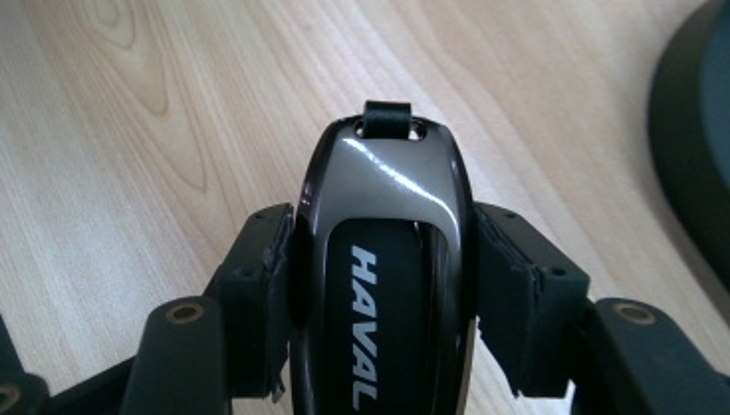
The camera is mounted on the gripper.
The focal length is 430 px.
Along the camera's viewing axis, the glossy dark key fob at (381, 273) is 7.8 cm out.
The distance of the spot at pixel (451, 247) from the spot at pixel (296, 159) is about 11.6 cm.
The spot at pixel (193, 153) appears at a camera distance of 18.5 cm.
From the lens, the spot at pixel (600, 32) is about 19.4 cm away.
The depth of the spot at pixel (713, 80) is 18.9 cm.
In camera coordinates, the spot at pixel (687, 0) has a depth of 19.6 cm.
